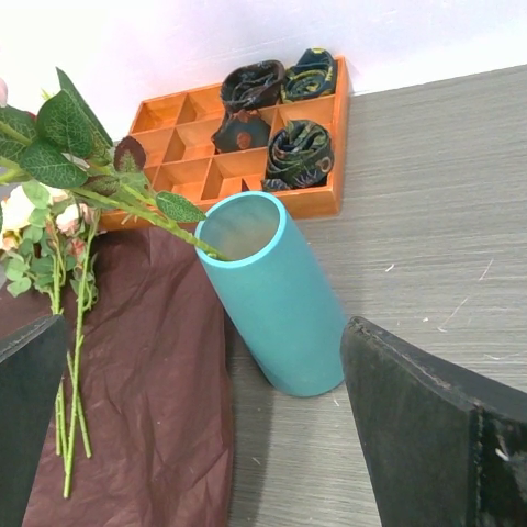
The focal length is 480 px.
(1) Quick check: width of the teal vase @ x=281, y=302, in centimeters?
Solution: That'd be about 8 centimeters.
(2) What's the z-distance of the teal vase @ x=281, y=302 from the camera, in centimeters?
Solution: Its depth is about 35 centimeters.
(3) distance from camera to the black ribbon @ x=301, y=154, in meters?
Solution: It's 0.56 meters away.
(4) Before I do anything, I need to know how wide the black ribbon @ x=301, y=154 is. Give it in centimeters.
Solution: Probably around 8 centimeters.
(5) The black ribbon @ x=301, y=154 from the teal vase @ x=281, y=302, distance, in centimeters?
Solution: They're about 27 centimeters apart.
